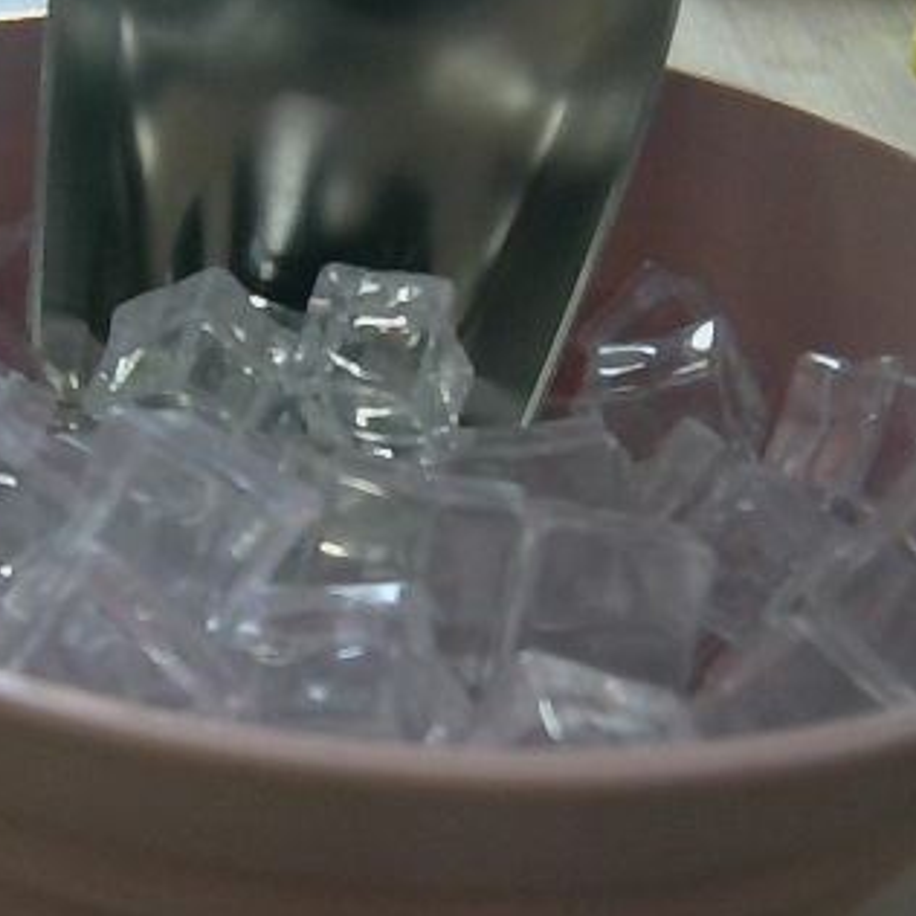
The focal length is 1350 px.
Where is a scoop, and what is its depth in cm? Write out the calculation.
Pixel: (357, 24)
Opposite edges: (44, 64), (651, 111)
Size in the image = √((651 − 44)² + (111 − 64)²) = 609 px
True size ≈ 9.6 cm
Distance from the camera = focal length × true size / size in the image = 1350 × 9.6 / 609 = 21.3 cm
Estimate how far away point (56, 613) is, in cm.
16.0
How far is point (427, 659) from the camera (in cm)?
15.8
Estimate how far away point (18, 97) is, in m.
0.232
